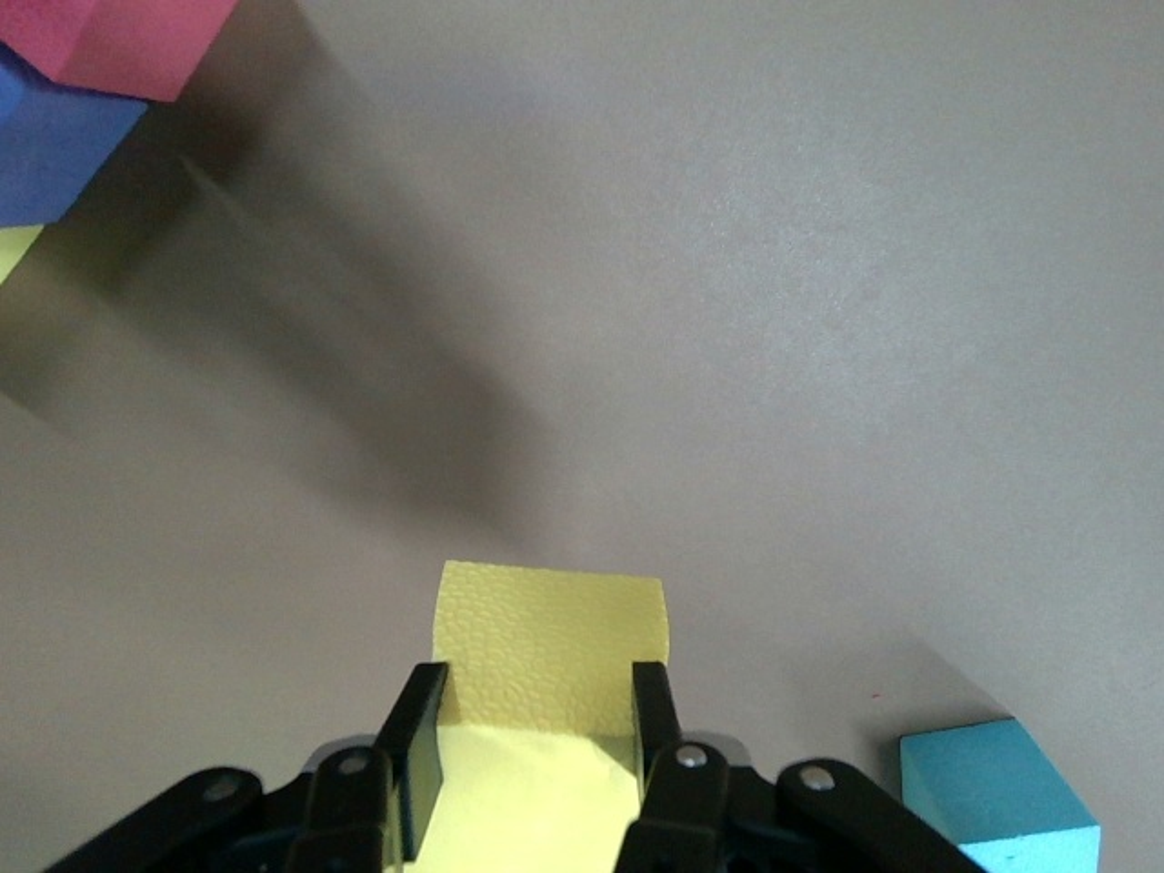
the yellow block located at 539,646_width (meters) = 0.053
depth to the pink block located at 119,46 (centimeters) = 20.2
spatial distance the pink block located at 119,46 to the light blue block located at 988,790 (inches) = 17.0
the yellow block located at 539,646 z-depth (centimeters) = 16.2
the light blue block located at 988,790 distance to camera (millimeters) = 315
